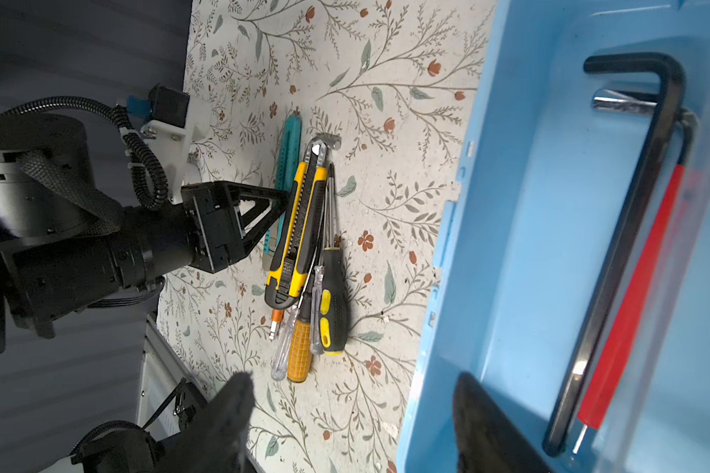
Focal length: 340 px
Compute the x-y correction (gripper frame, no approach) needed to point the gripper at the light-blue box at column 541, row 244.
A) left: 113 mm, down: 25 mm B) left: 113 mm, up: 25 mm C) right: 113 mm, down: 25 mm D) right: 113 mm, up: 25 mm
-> C) right: 113 mm, down: 25 mm
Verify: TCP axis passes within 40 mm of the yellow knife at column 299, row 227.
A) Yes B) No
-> B) No
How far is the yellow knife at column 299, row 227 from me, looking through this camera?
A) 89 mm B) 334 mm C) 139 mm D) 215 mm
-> B) 334 mm
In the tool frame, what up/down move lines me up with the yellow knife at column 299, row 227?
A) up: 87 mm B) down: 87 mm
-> B) down: 87 mm
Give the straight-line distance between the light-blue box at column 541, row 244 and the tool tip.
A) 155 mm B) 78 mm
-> A) 155 mm
